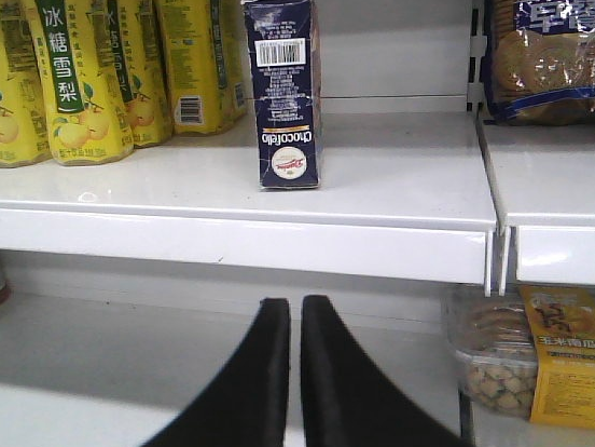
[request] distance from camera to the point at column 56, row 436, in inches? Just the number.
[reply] 23.3
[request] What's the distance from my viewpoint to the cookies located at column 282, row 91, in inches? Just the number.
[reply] 13.2
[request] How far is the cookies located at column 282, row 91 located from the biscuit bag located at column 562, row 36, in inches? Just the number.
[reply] 11.1
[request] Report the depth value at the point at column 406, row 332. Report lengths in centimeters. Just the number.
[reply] 72.1
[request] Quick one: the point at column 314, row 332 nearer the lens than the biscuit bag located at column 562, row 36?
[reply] Yes.
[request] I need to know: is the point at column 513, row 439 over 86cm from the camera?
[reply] No.
